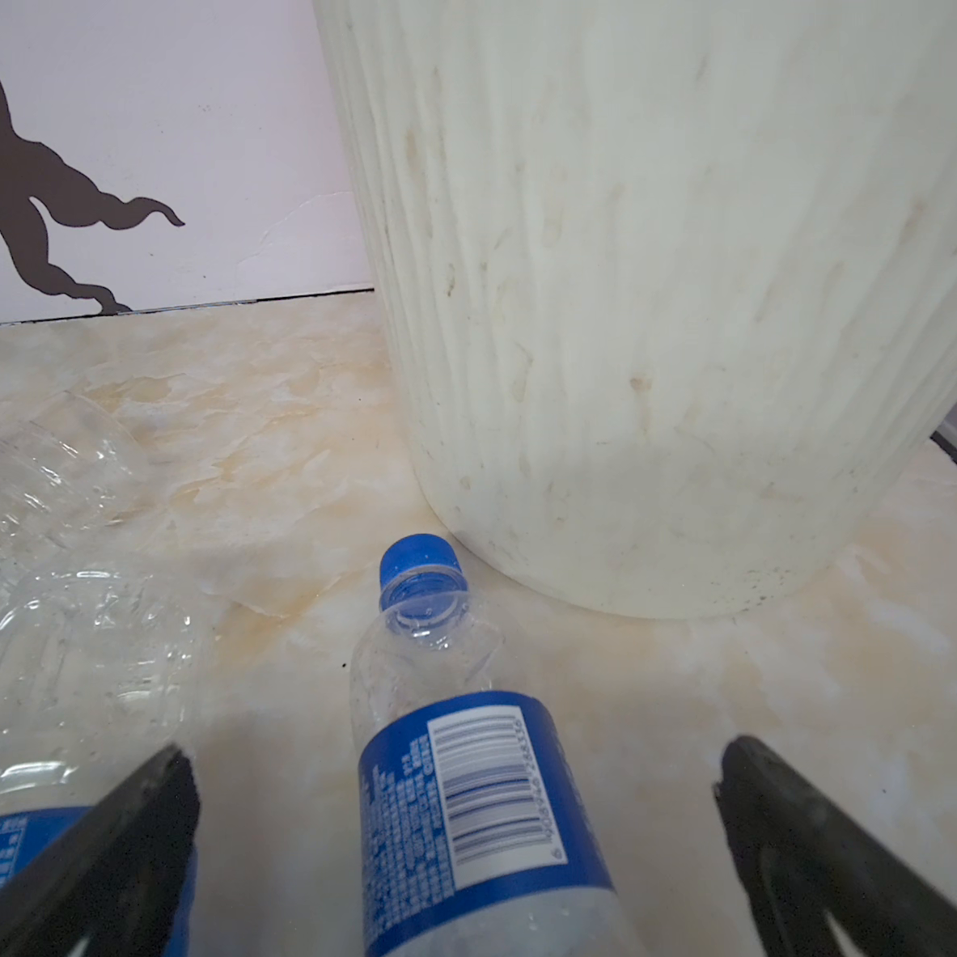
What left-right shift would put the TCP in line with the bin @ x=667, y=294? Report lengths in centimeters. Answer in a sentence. Measured sideways from the fingers, the position of the bin @ x=667, y=294 is 4.7 cm to the right.
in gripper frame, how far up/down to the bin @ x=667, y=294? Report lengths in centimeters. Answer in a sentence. The TCP, moving up or down in the gripper's own frame to center on the bin @ x=667, y=294, needs to go 6.5 cm up.
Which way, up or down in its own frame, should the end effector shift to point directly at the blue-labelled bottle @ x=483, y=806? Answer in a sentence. To aim directly at the blue-labelled bottle @ x=483, y=806, the end effector must shift, in its own frame, down.
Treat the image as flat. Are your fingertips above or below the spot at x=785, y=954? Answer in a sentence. In the image, the fingertips are above the spot at x=785, y=954.
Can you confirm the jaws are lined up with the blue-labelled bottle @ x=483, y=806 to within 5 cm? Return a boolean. true
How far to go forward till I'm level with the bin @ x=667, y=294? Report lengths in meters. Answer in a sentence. Depth-wise, along the approach, the bin @ x=667, y=294 lies in front of the fingers by 0.065 m.
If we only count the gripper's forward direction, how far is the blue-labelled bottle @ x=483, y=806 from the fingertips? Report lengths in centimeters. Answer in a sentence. Projected onto the approach axis, the distance from the fingertips to the blue-labelled bottle @ x=483, y=806 comes to 1.6 cm.
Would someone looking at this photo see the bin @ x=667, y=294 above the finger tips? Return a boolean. True.
